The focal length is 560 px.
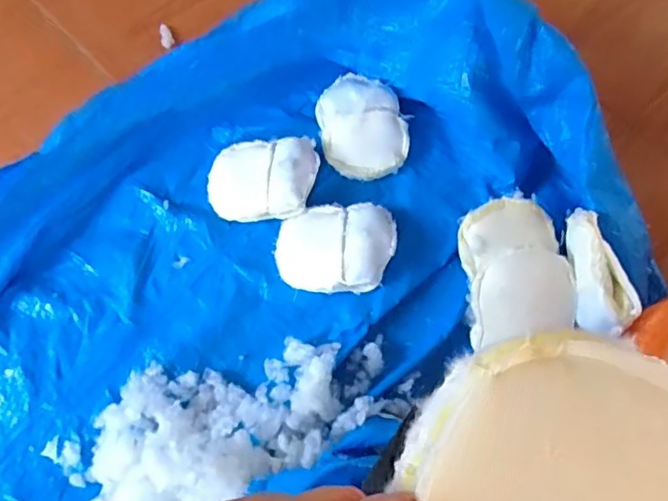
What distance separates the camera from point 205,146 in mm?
980

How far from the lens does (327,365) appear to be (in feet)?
2.44

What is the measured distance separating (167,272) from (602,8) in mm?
982

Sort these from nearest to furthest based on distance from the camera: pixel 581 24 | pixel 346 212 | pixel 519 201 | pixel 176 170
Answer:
pixel 519 201, pixel 346 212, pixel 176 170, pixel 581 24

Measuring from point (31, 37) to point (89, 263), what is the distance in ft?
1.36

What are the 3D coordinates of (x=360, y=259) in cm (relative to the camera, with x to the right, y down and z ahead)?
(3.9, 1.3, 81.9)

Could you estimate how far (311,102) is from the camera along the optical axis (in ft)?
3.29

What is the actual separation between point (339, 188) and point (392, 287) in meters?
0.20

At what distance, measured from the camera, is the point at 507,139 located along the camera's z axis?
883 mm

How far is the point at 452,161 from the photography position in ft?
3.09

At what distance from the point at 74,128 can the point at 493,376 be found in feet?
2.87

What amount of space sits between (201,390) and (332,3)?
0.62m

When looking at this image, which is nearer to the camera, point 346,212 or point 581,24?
point 346,212

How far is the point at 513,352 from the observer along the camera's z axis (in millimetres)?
217

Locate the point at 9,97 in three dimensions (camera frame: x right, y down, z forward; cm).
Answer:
(-56.7, -26.8, 101.7)

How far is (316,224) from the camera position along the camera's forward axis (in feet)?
2.87

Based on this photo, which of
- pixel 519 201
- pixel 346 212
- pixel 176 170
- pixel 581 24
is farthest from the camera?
pixel 581 24

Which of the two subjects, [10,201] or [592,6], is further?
[592,6]

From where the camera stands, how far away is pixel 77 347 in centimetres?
86.7

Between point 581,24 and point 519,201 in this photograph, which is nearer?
point 519,201

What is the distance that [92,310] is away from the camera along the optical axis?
0.89 m

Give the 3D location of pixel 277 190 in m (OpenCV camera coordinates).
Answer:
(-0.087, -0.093, 0.882)

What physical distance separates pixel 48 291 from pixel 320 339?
439 millimetres
